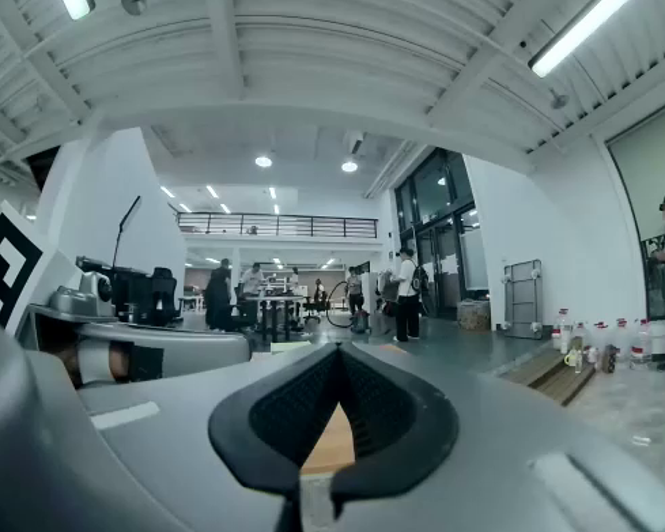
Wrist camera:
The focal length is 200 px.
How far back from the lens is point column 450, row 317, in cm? Depth: 426.0 cm.
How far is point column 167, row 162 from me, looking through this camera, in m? That's 5.656 m.
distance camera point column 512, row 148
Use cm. That's 180.5 cm.
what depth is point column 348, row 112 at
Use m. It's roughly 1.386 m from the lens.
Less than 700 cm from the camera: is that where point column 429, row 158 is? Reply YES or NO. YES
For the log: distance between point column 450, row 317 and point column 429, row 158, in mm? Just about 4123 mm.
